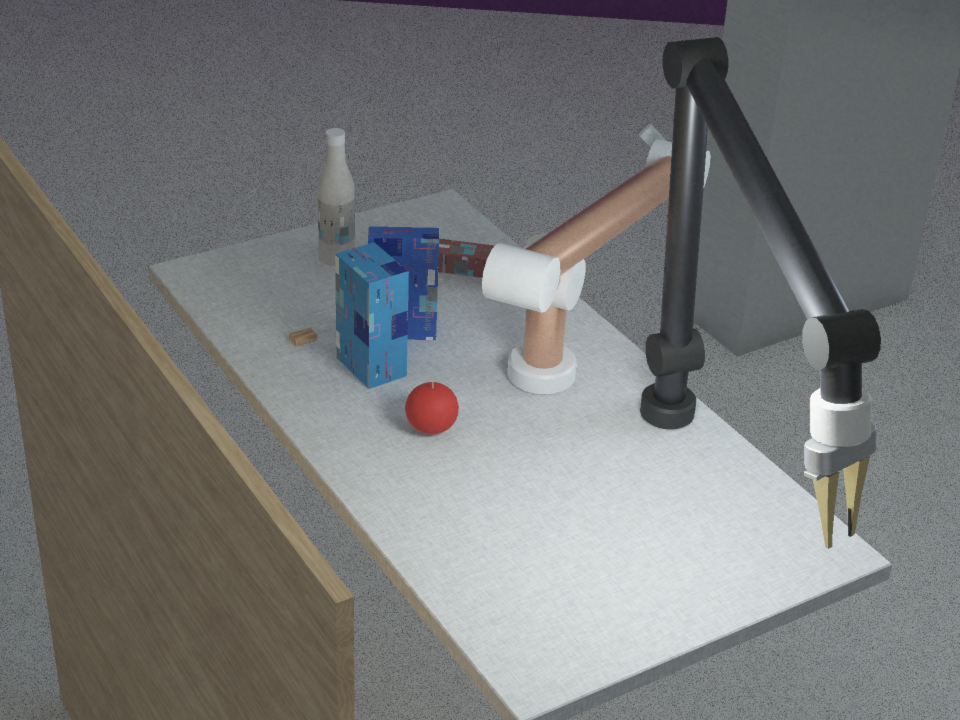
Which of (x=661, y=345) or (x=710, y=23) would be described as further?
(x=710, y=23)

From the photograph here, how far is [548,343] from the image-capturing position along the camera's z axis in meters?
2.419

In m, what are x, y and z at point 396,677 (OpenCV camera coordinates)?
(-0.162, 0.616, 3.195)

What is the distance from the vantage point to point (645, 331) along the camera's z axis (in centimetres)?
423.6

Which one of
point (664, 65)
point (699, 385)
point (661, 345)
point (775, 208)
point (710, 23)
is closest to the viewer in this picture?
point (775, 208)

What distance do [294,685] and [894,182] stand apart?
9.007 ft

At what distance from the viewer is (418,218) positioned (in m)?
2.867

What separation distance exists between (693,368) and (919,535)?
57.91 inches

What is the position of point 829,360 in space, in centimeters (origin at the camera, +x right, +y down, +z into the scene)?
(39.0, 0.1, 184.0)

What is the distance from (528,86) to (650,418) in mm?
3186

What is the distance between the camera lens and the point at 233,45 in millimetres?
5591

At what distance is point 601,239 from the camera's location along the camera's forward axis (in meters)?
2.385

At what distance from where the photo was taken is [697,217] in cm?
223.7

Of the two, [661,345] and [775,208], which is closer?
[775,208]

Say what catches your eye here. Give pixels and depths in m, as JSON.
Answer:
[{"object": "box", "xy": [371, 314], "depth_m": 2.369}, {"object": "block", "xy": [303, 336], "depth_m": 2.528}]

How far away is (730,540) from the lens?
7.192 ft

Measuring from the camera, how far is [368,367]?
242.0cm

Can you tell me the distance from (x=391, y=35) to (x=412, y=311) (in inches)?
132.35
